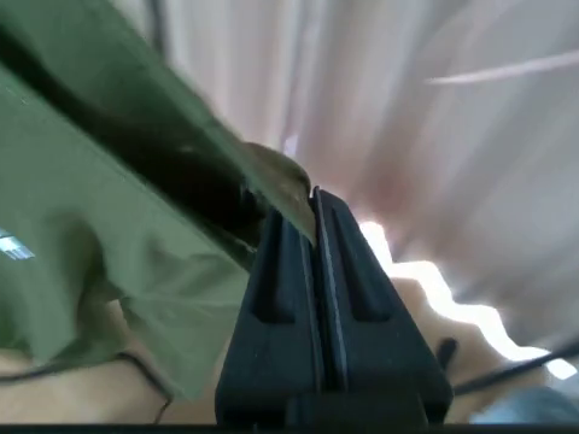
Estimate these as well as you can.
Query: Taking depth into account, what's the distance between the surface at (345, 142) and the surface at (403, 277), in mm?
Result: 423mm
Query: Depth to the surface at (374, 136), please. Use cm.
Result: 83.6cm
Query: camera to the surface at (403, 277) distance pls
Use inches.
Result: 42.2in
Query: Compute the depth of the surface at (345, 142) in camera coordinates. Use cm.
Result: 88.9cm
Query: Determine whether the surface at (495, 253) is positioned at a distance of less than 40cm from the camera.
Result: no
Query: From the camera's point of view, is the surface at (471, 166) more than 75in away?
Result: no
